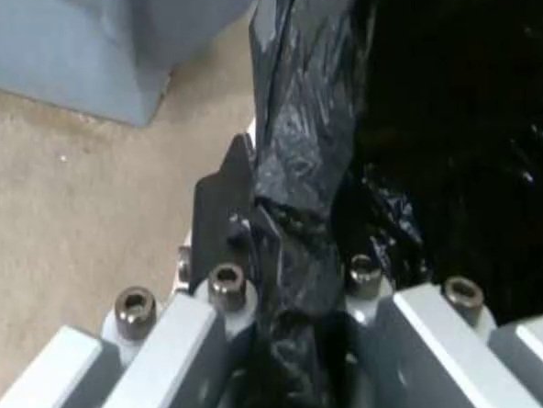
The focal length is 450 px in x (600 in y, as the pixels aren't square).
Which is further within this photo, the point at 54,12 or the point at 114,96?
the point at 114,96

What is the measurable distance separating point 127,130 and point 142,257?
14.1cm

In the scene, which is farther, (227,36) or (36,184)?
(227,36)

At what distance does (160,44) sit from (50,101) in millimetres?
213

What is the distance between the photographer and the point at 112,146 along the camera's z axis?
53.9 centimetres

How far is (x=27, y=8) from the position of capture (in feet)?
1.462

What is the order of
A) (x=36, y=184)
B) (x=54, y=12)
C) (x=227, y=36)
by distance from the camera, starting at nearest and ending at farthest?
(x=54, y=12)
(x=36, y=184)
(x=227, y=36)

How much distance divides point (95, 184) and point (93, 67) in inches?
4.10

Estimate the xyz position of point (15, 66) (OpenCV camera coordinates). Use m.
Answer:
(-0.322, -0.129, 0.518)

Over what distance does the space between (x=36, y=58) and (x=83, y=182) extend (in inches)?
4.95

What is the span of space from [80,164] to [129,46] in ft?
0.605

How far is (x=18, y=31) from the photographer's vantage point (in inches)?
18.67

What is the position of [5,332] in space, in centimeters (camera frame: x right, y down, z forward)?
(-27.6, 10.1, 43.6)

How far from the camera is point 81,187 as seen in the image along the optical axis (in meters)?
0.512

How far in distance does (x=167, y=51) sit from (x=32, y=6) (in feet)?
0.504

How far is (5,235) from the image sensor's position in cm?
48.1

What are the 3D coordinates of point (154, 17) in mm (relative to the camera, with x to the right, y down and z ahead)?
(-111, -133, 410)

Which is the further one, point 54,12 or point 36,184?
point 36,184

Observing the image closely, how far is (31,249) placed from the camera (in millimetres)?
476

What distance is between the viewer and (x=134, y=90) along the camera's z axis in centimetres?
50.1

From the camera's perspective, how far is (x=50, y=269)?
0.468 metres

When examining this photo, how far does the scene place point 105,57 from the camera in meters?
0.471

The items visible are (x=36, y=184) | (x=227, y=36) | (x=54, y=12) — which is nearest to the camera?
(x=54, y=12)
